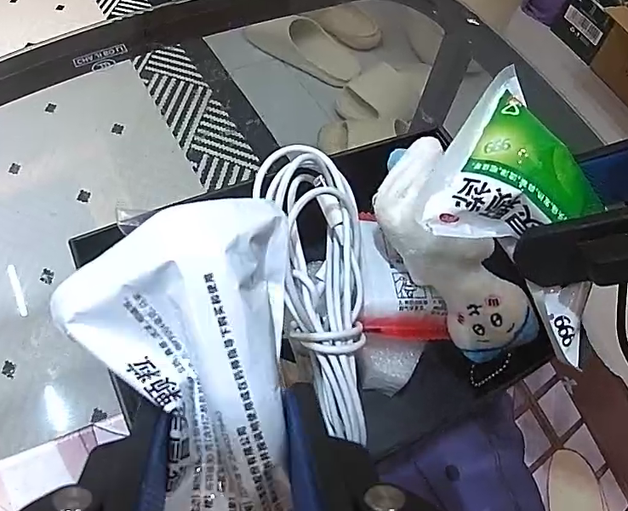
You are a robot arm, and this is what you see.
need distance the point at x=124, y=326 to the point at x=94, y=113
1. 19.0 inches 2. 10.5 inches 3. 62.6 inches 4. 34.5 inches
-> 4
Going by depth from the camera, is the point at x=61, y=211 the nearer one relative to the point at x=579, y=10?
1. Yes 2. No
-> 1
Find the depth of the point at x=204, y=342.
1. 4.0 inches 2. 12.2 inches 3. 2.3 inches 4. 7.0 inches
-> 1
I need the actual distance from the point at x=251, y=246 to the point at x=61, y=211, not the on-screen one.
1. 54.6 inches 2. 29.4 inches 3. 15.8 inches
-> 2
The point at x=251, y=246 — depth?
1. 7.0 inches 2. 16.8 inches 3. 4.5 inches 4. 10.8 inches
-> 3
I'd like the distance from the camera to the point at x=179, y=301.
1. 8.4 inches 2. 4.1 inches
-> 2
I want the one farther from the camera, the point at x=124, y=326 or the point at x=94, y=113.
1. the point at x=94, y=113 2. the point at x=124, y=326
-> 1
